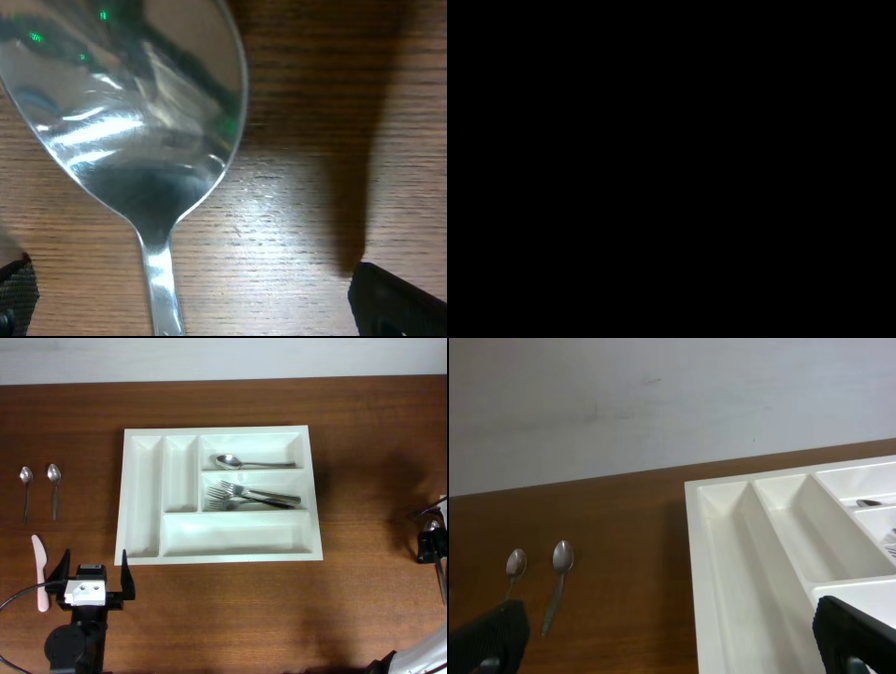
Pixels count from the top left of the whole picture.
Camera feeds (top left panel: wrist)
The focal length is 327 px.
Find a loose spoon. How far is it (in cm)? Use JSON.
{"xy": [112, 88], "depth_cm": 6.5}
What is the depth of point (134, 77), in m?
0.06
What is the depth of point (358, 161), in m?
0.08
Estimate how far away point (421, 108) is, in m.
0.07
